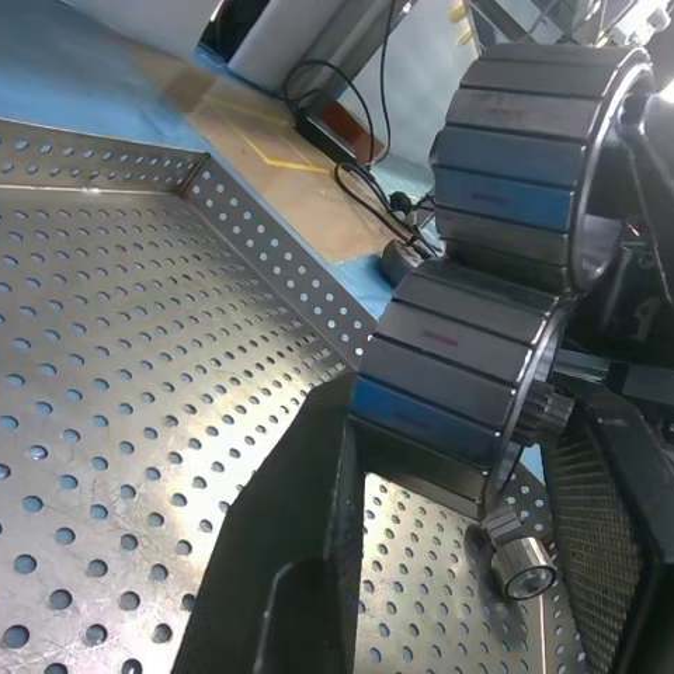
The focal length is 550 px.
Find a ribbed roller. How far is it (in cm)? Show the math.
Location: (525, 139)
Endpoints: (508, 277), (557, 45)
Span in the image = √((557 − 508)² + (277 − 45)²) = 237 px
Physical span ≈ 3.8 cm
Distance = focal length × physical span ÷ span in the image = 550 × 3.8 ÷ 237 = 8.8 cm
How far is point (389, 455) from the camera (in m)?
0.083
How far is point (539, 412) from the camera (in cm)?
8.3
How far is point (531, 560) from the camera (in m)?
0.318
